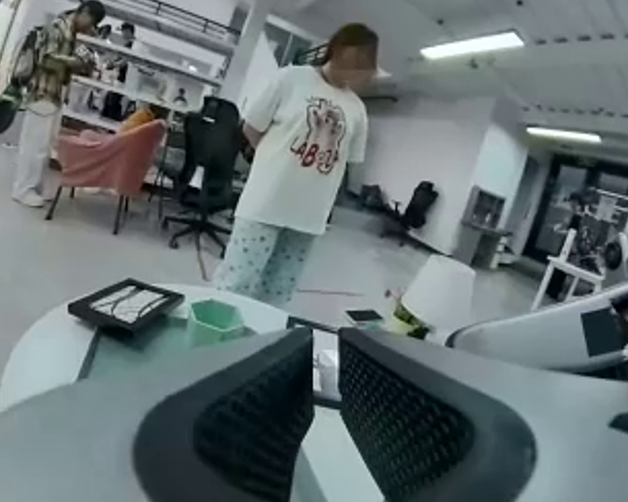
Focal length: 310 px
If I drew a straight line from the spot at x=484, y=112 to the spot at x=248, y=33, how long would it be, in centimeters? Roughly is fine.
369 cm
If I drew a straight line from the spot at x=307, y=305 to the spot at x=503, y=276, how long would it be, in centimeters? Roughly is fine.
401 cm
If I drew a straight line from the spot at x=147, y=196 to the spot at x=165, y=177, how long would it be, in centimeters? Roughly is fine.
40 cm
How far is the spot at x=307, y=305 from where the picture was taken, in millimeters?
2246 mm
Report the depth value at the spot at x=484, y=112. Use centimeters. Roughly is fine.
411 cm
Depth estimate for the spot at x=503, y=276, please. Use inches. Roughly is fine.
186 in
